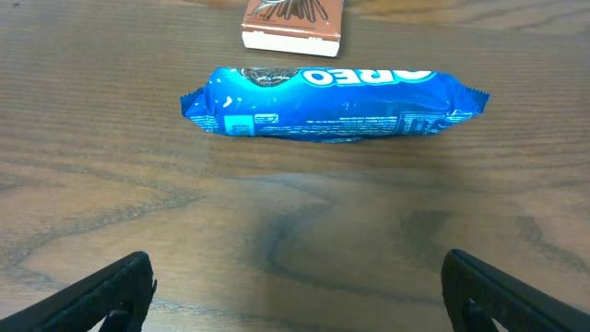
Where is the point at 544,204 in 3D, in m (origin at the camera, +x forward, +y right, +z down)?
(0.195, 0.166, 0.026)

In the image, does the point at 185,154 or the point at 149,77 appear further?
the point at 149,77

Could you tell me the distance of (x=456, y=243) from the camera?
181mm

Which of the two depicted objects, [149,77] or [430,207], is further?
[149,77]

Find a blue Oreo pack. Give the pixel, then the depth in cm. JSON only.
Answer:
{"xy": [333, 101], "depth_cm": 17.5}

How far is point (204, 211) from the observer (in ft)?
0.596

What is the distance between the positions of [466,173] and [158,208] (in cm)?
20.2

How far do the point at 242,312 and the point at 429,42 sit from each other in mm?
253

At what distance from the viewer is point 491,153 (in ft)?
0.690

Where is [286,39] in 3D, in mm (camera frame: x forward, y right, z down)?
(227, -5, -95)

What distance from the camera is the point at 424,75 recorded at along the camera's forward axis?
0.611 feet

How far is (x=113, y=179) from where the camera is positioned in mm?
188

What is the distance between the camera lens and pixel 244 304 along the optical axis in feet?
0.527

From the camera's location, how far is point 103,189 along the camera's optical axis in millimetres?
184

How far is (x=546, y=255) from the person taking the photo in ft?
0.591

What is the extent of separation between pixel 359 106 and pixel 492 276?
12.0 cm

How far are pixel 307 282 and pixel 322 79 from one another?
0.384ft

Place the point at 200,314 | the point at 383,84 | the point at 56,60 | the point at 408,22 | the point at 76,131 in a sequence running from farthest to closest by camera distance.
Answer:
1. the point at 408,22
2. the point at 56,60
3. the point at 76,131
4. the point at 383,84
5. the point at 200,314
